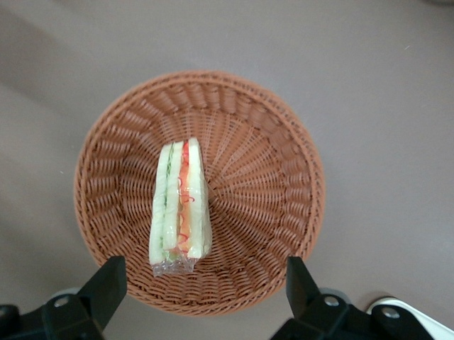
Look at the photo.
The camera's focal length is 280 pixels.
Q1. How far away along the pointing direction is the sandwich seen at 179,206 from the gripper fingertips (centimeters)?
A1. Approx. 11.7 centimeters.

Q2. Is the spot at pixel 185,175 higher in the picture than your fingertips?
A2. Yes.

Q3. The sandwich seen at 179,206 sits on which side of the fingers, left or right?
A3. Left.

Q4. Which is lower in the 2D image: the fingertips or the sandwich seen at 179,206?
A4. The fingertips.

